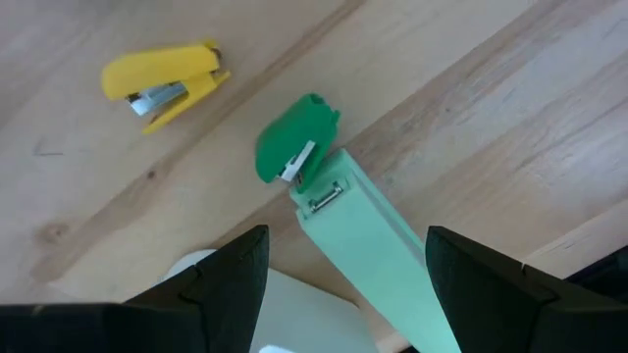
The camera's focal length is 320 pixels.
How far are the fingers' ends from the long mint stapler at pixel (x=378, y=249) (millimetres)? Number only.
23
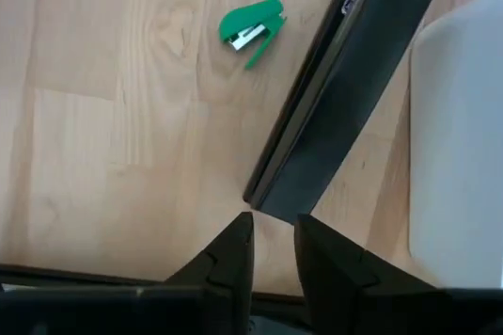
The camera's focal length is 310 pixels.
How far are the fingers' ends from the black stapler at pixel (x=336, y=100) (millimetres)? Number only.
75
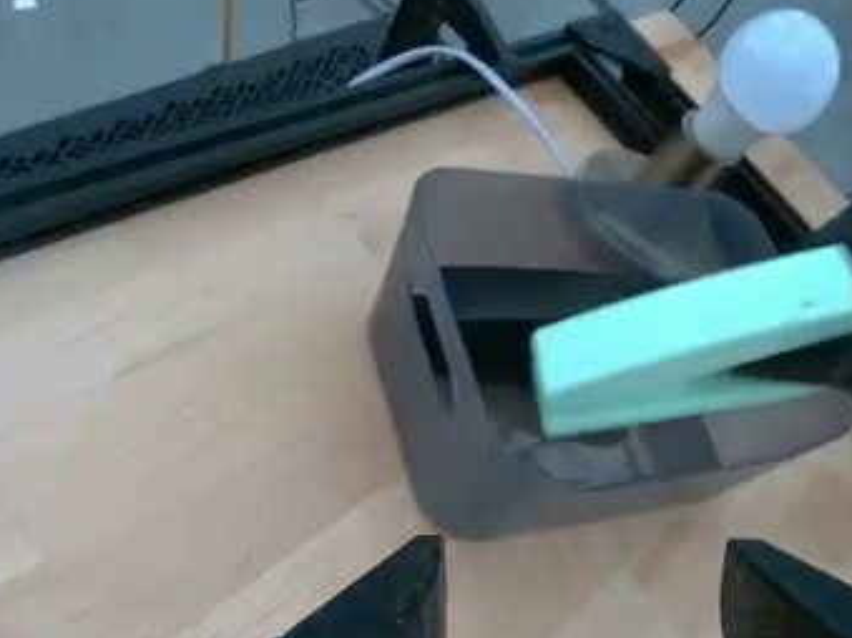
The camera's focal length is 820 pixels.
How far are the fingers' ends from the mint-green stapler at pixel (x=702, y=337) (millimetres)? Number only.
187
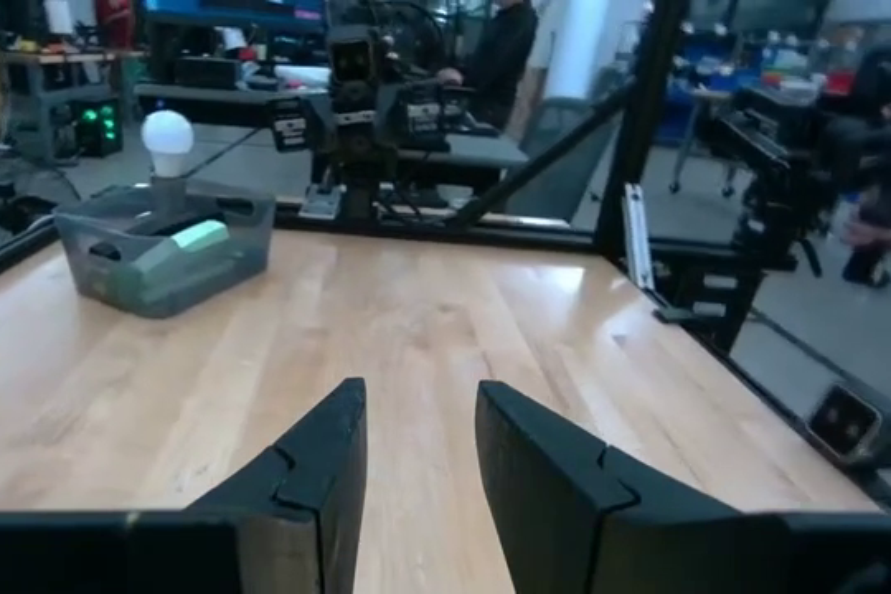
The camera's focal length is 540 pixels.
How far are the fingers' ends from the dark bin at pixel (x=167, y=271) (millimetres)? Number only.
425
